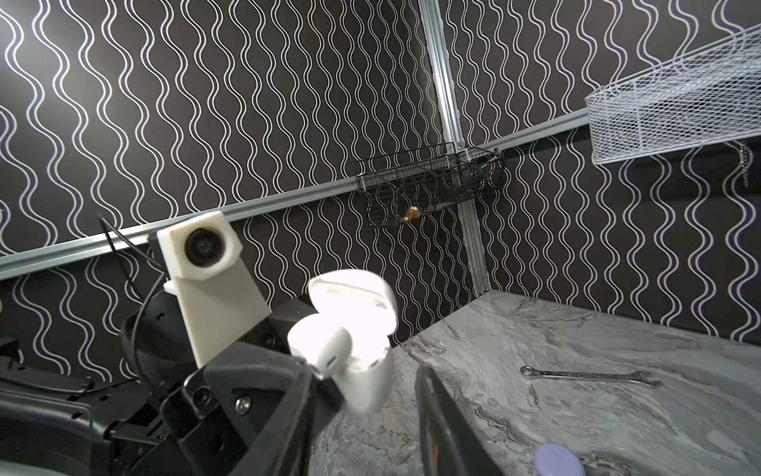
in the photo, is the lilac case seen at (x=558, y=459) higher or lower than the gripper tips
Lower
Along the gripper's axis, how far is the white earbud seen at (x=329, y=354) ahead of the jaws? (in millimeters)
Approximately 5 millimeters
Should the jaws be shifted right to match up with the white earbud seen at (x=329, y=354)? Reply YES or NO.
NO
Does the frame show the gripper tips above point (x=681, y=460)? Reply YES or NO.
YES
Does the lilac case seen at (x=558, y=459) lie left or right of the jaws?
Right
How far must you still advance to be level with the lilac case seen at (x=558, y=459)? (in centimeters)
Approximately 10.0 centimeters
